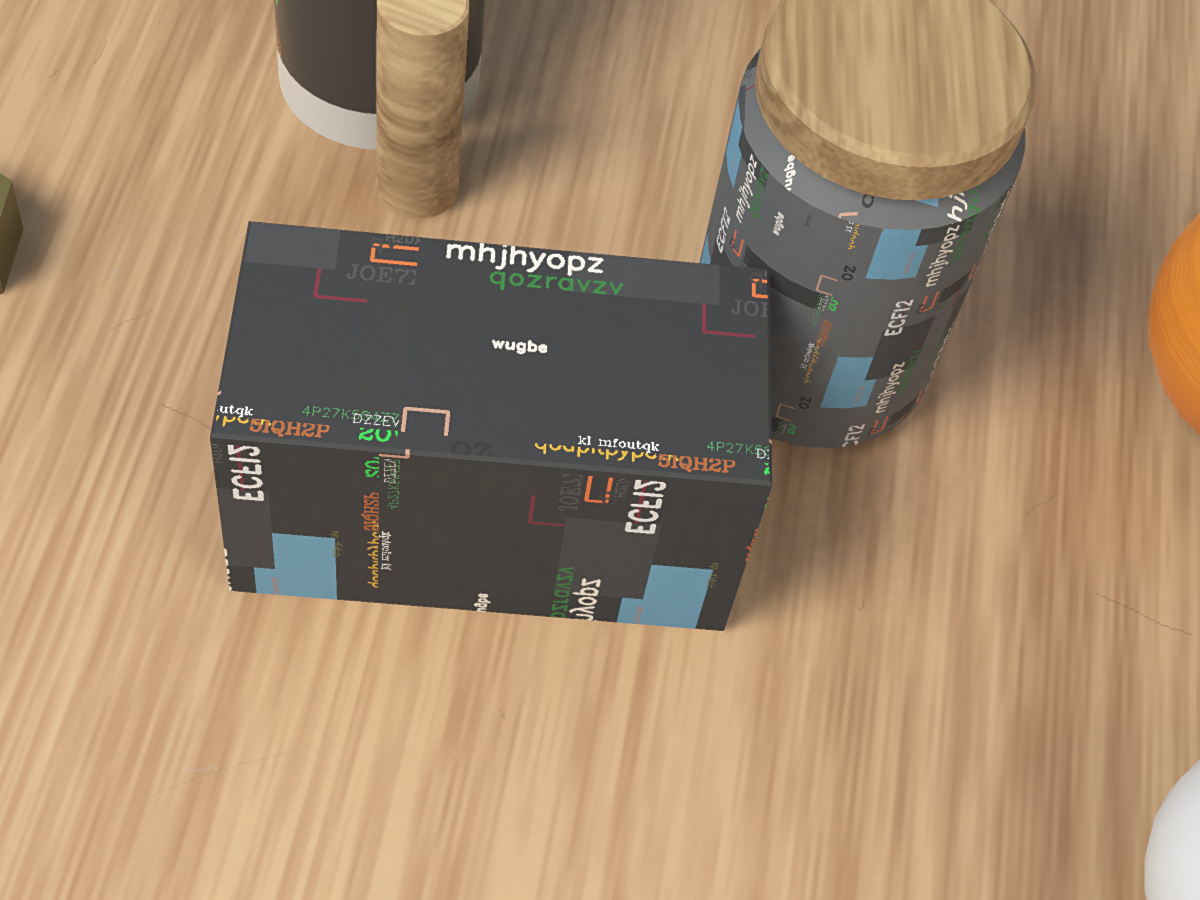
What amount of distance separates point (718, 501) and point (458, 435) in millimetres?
59

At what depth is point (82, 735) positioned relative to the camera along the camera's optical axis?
0.45 m

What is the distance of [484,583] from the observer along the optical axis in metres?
0.46

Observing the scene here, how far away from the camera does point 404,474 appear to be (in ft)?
1.38

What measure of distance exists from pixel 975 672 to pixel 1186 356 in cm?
9.7

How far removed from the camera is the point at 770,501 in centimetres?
50.0

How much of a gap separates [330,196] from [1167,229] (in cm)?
24.4

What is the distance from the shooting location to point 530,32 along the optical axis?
1.911ft

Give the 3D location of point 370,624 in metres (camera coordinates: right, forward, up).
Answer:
(-0.056, 0.469, -0.043)

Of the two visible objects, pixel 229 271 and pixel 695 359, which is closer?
pixel 695 359

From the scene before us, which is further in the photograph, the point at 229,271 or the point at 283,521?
the point at 229,271

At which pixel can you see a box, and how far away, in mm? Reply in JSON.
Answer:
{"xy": [492, 427], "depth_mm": 420}

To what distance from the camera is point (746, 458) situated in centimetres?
42.2

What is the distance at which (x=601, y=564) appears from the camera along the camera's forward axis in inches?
17.77

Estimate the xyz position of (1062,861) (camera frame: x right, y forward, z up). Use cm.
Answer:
(10.9, 45.4, -9.7)

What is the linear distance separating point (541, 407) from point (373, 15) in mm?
142

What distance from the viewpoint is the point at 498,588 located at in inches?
18.23

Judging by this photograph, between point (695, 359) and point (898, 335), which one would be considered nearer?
point (695, 359)
